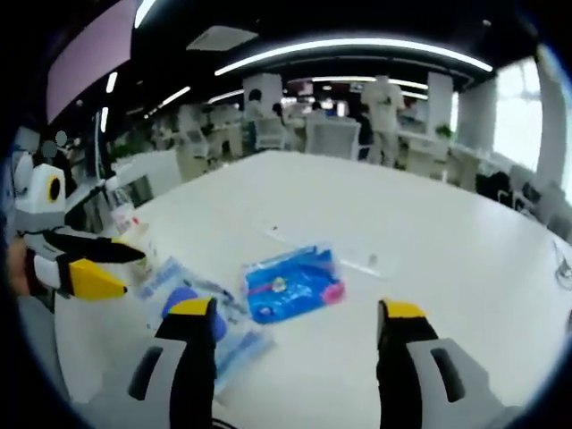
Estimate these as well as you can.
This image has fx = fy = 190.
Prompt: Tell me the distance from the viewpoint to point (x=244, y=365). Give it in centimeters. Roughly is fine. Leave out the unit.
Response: 16

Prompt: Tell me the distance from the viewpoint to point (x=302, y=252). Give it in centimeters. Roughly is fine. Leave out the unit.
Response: 30

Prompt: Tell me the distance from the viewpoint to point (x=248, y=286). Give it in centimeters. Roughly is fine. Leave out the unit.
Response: 22

